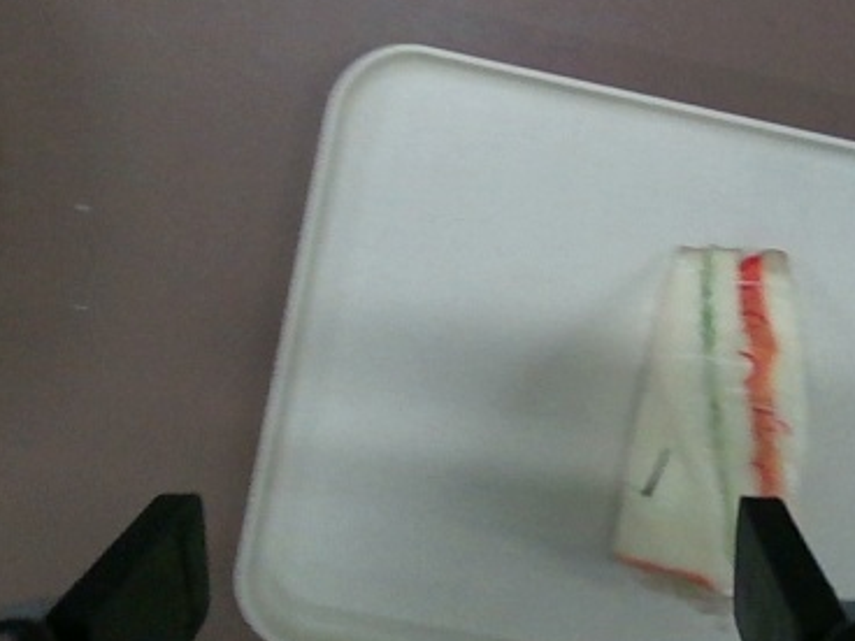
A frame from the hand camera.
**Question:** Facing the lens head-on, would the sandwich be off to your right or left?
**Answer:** Left

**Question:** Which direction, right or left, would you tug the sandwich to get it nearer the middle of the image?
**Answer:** Left

